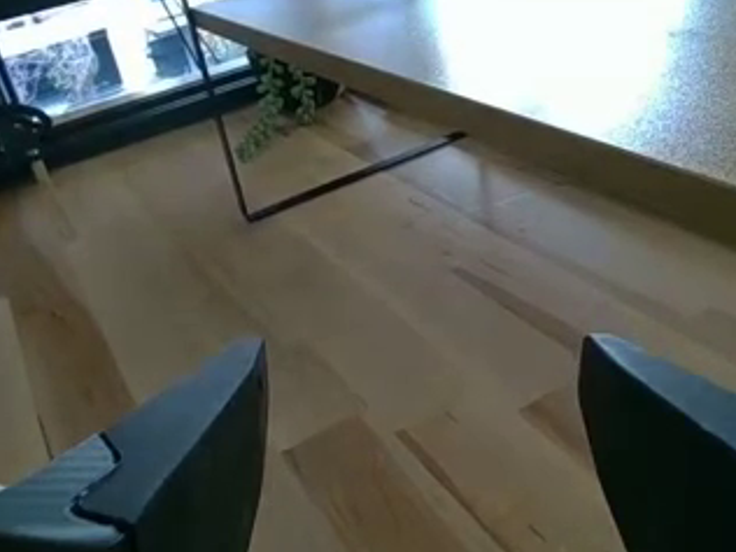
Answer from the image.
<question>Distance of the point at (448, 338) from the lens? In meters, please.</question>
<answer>0.371 meters.</answer>
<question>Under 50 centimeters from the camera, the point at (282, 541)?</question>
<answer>Yes.</answer>
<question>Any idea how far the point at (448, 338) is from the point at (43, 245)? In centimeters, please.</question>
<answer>32.9 centimeters.</answer>
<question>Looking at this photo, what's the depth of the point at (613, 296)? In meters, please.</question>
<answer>0.379 meters.</answer>
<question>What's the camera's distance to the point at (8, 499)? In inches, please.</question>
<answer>2.4 inches.</answer>
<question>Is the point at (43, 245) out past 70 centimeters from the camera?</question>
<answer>No.</answer>
